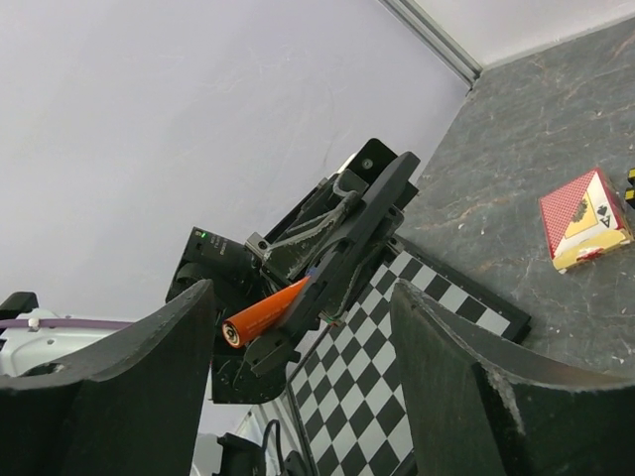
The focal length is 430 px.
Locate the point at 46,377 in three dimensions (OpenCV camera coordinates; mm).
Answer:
(-43, 22, 67)

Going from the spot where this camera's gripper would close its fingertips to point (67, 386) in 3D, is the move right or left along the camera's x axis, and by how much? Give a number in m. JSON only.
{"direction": "left", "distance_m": 0.030}

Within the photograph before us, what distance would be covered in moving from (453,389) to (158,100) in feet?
2.355

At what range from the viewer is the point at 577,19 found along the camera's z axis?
0.625 meters

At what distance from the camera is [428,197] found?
71.0cm

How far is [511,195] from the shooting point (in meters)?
0.546

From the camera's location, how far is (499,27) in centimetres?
73.0

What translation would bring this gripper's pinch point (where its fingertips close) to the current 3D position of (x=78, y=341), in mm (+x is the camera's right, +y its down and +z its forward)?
(-196, 70, 205)

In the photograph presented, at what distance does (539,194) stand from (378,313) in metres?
0.255

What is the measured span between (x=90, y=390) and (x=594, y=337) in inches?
15.95

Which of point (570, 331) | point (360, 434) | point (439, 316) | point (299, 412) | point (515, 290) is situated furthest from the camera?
point (299, 412)

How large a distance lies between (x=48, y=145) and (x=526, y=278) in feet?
2.266

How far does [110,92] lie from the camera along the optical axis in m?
0.669

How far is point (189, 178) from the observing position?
2.375ft

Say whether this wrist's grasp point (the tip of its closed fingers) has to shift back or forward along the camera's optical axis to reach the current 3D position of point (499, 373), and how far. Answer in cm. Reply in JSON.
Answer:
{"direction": "back", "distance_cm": 7.8}

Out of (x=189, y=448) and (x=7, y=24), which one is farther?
(x=7, y=24)

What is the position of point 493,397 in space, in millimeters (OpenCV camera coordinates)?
(29, 26, 70)

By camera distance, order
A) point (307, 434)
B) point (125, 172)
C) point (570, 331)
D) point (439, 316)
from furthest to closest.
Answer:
point (125, 172), point (307, 434), point (570, 331), point (439, 316)

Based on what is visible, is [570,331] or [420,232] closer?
[570,331]

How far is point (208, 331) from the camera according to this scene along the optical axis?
5.48 inches

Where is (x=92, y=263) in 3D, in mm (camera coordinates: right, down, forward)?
(-368, 41, 690)

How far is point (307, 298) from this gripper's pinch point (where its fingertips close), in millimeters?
88

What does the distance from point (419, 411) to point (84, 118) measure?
0.712 meters

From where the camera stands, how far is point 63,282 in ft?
2.226

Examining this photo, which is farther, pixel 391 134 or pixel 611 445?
pixel 391 134

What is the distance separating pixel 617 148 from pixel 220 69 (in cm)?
57.9

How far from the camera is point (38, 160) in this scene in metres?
0.647
